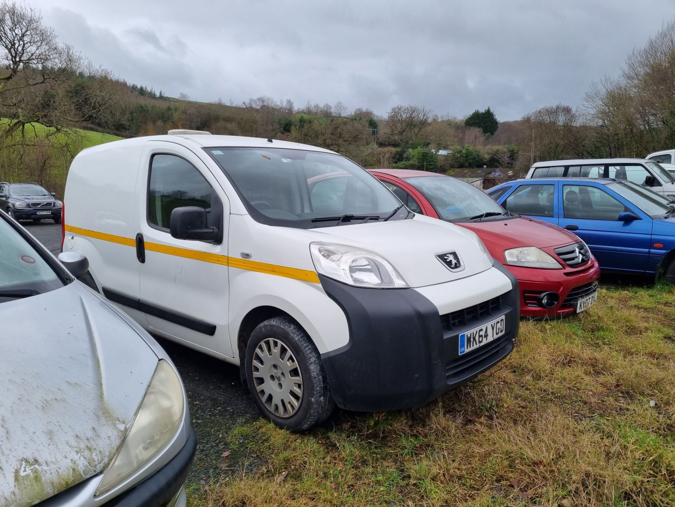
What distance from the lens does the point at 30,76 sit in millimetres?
24297

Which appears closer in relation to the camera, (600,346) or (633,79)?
(600,346)

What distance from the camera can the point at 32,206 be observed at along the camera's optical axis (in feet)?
55.1

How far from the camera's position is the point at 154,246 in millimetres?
3369

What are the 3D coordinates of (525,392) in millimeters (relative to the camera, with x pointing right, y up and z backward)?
(1283, -946, -3164)

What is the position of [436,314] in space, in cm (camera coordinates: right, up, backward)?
(51, -31, -239)

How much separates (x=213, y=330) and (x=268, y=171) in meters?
1.15

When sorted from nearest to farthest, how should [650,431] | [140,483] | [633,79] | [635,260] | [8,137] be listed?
[140,483] < [650,431] < [635,260] < [633,79] < [8,137]

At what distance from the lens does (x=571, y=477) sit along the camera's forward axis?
7.30ft

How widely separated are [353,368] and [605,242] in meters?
4.83

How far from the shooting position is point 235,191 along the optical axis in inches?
115

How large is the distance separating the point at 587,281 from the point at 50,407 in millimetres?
4484

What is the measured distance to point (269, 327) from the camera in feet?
8.70

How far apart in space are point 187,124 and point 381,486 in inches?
1171

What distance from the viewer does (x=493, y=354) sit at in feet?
9.23

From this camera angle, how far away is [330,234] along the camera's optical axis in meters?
2.70

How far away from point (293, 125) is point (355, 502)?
3054cm

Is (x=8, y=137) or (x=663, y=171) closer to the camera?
(x=663, y=171)

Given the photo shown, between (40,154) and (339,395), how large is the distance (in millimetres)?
30361

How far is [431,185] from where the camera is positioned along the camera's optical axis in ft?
17.2

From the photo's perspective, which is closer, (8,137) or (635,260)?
(635,260)

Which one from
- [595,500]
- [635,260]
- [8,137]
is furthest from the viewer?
[8,137]

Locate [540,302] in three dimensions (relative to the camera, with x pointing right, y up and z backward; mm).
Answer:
(1900, -458, -4320)
